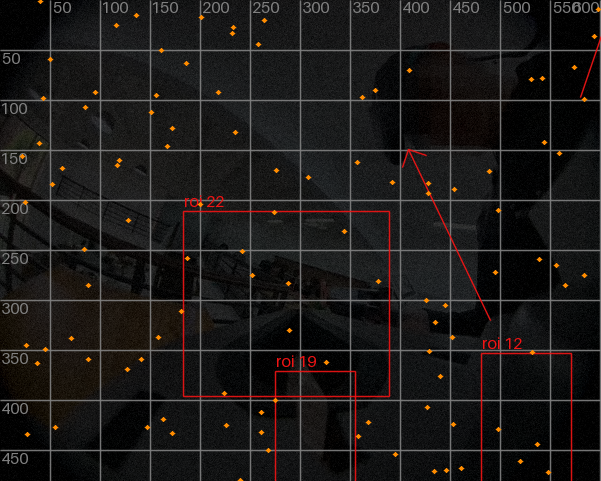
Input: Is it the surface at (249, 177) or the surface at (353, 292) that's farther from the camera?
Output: surface at (249, 177)
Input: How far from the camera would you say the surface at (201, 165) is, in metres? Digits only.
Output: 4.36
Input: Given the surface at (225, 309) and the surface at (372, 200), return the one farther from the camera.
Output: surface at (372, 200)
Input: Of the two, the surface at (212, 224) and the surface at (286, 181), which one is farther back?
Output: surface at (212, 224)
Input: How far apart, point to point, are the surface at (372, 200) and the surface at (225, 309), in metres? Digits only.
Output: 3.41
